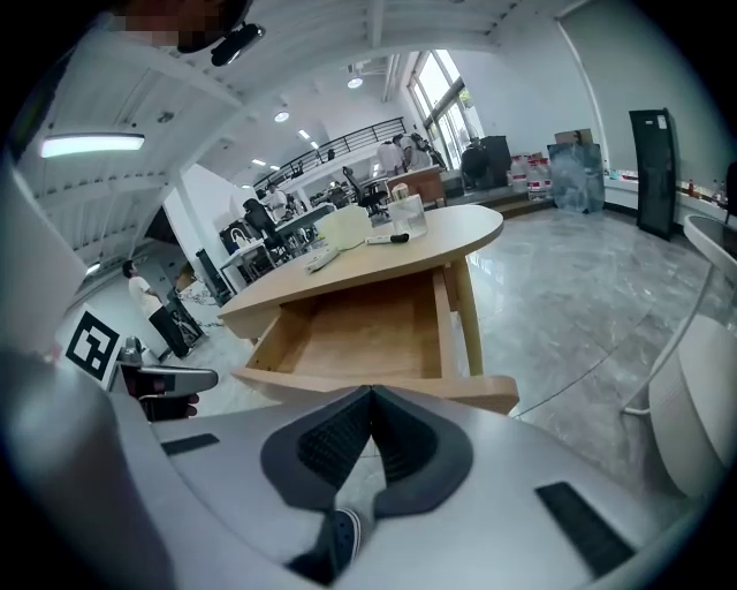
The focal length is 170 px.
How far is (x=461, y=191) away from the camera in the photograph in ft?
7.512

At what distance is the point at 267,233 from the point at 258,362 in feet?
9.062

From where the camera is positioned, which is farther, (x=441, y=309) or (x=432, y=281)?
(x=432, y=281)

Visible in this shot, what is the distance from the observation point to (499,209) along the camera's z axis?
1673 mm

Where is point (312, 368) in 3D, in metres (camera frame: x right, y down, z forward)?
(-0.106, 0.121, 0.293)

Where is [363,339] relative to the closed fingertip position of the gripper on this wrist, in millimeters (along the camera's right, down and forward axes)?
(-7, 15, 195)

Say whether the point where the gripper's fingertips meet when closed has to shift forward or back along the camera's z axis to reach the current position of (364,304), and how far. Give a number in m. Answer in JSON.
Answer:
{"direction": "forward", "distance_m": 0.270}

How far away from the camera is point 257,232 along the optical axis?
238.2 cm

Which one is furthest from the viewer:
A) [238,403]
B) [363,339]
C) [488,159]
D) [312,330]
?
[488,159]

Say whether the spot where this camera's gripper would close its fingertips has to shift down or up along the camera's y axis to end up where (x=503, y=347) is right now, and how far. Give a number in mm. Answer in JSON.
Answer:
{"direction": "down", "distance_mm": 111}

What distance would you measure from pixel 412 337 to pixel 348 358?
112 millimetres

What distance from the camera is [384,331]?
298mm

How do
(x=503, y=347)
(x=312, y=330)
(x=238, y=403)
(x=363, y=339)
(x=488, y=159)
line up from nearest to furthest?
(x=363, y=339)
(x=312, y=330)
(x=503, y=347)
(x=238, y=403)
(x=488, y=159)

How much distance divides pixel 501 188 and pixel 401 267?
317.5 cm

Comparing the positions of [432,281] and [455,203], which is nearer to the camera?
[432,281]

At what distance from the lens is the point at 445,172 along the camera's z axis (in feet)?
7.077

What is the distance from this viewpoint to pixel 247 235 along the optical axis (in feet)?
7.861

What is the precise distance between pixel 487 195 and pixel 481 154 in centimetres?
80.6

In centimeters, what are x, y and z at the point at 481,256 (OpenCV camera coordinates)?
(79.1, -31.7, 110.9)

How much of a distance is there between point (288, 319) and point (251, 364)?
12.9 centimetres

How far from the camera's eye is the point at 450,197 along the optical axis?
2359 mm

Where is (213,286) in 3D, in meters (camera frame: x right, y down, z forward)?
(-3.123, -0.282, 2.751)

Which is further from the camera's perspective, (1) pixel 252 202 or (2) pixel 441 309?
(1) pixel 252 202

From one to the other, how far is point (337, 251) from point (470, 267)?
95.2 centimetres

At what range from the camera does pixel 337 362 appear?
0.283m

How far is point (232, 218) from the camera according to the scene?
342.3 centimetres

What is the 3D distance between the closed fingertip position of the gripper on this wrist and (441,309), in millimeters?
136
